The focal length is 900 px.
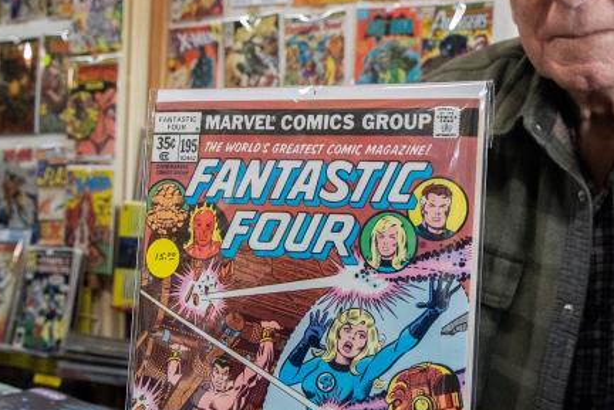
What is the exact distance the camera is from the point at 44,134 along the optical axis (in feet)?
8.11

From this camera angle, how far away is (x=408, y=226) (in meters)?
0.50

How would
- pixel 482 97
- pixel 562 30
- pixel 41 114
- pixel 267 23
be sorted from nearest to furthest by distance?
pixel 482 97 → pixel 562 30 → pixel 267 23 → pixel 41 114

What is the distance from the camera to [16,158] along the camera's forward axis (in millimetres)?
2527

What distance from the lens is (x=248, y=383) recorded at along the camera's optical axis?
0.53 m

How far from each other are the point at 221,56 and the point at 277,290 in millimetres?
1693

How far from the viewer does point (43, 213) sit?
2413 mm

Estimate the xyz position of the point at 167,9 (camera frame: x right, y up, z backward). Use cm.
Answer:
(-34, 48, -225)

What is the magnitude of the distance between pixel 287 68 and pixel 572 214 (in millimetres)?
1162

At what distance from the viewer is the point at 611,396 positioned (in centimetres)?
99

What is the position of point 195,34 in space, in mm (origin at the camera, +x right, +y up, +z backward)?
(-261, 407, -2203)

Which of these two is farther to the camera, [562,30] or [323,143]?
[562,30]

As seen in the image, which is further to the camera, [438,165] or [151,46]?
[151,46]

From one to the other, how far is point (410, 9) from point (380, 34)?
8 cm

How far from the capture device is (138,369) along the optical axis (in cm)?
57

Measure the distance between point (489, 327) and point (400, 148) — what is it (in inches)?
22.7

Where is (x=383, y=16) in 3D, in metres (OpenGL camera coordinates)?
(0.17, 0.41, -1.94)

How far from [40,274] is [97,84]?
0.49m

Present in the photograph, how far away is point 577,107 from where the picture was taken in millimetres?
1079

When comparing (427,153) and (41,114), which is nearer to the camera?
(427,153)

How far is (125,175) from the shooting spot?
2.26m

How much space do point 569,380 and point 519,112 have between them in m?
0.33

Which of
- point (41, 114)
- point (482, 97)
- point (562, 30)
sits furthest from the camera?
point (41, 114)
